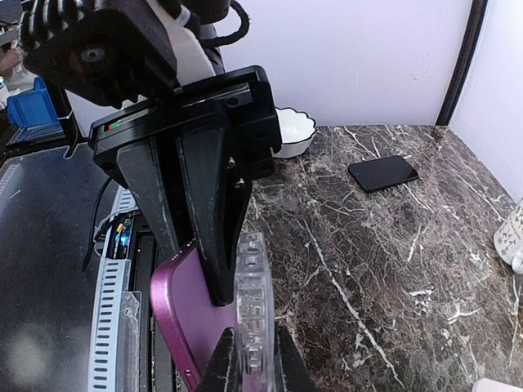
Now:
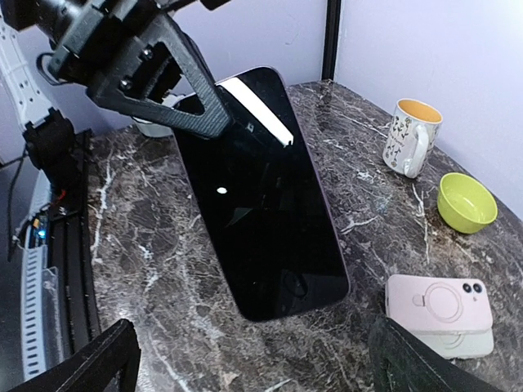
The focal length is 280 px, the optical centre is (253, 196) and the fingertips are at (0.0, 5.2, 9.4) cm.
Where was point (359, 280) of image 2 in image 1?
[452, 375]
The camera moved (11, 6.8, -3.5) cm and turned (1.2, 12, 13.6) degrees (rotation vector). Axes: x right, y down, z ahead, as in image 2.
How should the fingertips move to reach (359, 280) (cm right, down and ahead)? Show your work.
Match in image 1: (452, 375)
Lens distortion: too large to triangulate
Depth ~ 32.3 cm
Right of the camera ~ 13.2 cm
Down from the camera ~ 10.5 cm
From the fingertips = (right, down, depth) - fingertips = (13.2, 10.5, 32.3) - (0.0, 5.2, 9.4) = (13.2, 5.3, 22.9) cm
Between the fingers? no
